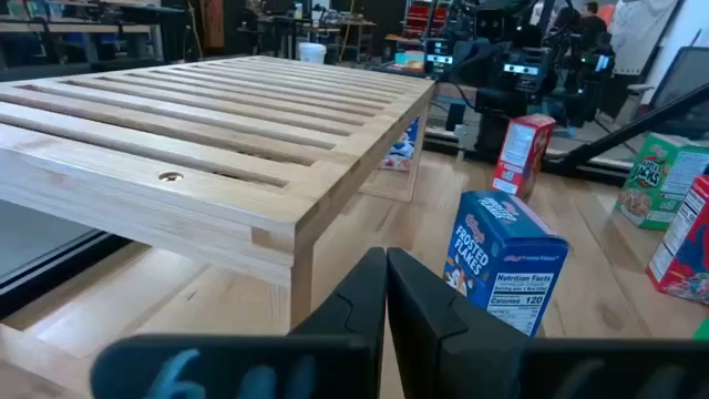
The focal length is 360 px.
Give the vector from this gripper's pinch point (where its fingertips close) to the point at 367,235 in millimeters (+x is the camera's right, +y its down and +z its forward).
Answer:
(2, 21, 322)

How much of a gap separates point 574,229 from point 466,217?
0.324 m

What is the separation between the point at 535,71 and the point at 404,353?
0.520 m

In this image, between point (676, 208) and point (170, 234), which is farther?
point (676, 208)

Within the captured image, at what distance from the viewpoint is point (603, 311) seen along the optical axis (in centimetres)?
34.5

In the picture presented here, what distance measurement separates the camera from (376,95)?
32.5cm

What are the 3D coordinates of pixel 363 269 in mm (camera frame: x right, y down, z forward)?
(2, 16, 86)

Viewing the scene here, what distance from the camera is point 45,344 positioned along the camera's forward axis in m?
0.255

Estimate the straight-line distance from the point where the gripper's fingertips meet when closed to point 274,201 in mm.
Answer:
49

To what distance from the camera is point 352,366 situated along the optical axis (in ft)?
0.115

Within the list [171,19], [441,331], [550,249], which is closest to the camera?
[441,331]

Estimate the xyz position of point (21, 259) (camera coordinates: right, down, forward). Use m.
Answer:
(-0.300, 0.051, 0.317)

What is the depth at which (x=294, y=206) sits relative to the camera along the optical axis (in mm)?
129

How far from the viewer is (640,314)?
348 mm

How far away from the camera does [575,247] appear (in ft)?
1.474

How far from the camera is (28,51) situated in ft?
9.835

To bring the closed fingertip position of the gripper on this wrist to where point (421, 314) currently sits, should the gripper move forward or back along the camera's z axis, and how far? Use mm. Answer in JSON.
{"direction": "back", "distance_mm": 41}

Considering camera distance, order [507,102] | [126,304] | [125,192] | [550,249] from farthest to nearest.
[507,102] → [126,304] → [550,249] → [125,192]

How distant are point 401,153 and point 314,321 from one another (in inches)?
22.08

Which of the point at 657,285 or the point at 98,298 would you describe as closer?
the point at 98,298

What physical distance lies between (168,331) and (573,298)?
375 mm

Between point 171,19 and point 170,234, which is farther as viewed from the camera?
point 171,19

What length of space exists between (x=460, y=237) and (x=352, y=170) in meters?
0.128

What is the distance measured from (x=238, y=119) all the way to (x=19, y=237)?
11.90 inches

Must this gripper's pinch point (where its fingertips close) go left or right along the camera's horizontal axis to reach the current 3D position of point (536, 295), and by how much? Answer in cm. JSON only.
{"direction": "right", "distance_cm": 10.3}

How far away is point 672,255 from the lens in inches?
14.44

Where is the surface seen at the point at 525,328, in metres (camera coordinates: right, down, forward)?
(0.112, 0.083, 0.236)
